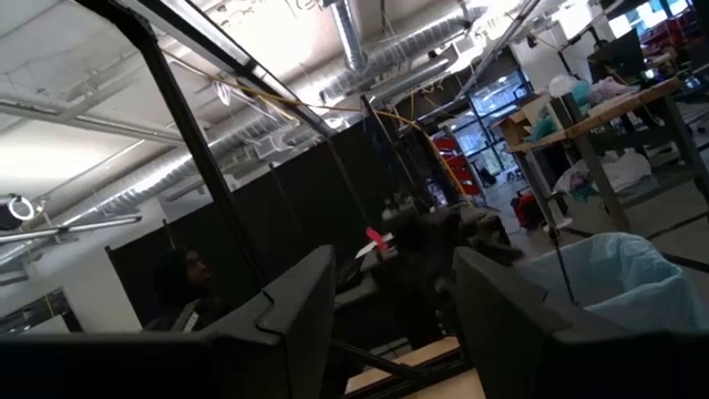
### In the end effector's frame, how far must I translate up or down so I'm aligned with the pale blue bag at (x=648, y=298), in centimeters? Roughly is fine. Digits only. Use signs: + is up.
-16

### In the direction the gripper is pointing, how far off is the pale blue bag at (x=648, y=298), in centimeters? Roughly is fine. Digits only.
20

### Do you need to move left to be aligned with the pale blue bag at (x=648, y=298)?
Nope.

